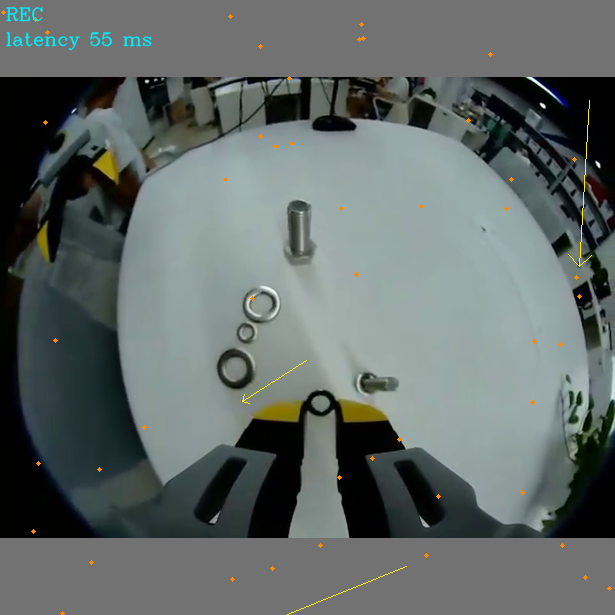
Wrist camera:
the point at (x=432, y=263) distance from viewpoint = 210 millimeters.
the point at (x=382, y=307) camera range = 188 millimeters.
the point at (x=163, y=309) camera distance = 176 millimeters.
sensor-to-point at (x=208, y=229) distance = 212 millimeters.
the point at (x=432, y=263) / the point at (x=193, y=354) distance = 276 millimeters.
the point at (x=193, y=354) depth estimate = 164 millimeters.
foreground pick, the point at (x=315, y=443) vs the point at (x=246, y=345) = The point at (x=315, y=443).
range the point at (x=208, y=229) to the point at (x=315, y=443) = 257 millimeters.
